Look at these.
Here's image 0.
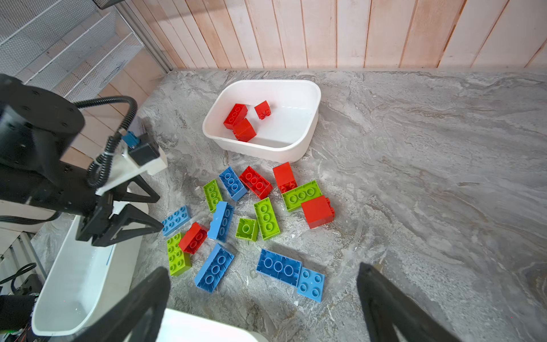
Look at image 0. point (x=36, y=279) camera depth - 0.474 m
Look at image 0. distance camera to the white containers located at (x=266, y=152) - 0.356 m
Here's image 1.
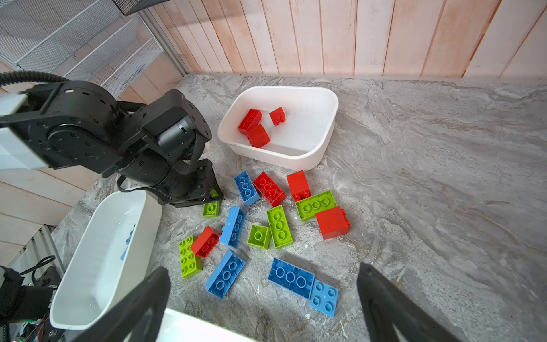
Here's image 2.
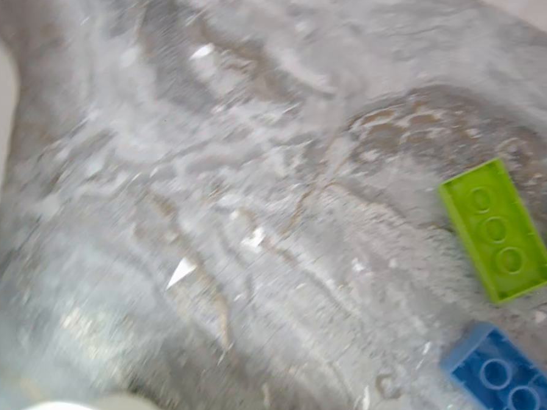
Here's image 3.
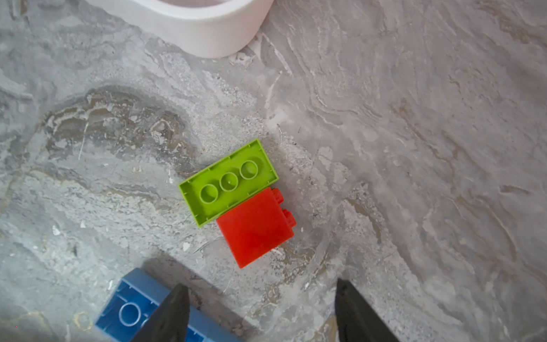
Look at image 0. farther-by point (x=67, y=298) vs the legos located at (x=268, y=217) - 0.051 m
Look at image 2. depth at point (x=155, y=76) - 0.266 m
